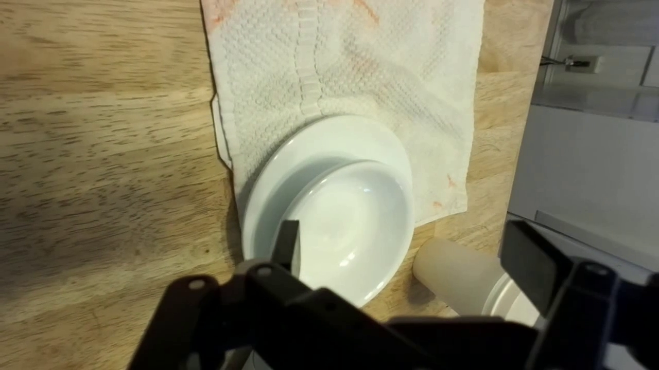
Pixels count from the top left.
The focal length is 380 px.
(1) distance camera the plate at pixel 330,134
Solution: 28.3 cm
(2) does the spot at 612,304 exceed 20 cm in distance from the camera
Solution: nope
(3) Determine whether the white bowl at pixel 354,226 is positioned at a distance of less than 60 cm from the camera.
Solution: yep
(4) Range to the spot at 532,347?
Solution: 7.7 cm
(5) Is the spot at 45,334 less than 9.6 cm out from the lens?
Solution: nope
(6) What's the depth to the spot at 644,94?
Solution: 138.2 cm
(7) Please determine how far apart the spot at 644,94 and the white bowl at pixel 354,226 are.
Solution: 157.4 cm
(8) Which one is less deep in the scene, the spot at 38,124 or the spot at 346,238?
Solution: the spot at 38,124
